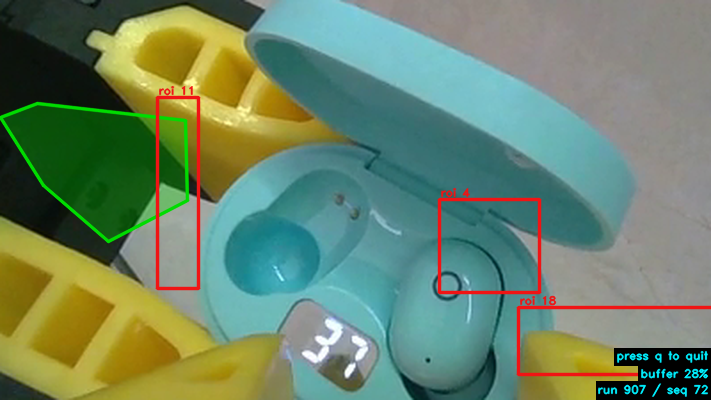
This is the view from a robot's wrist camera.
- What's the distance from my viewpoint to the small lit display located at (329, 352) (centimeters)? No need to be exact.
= 10
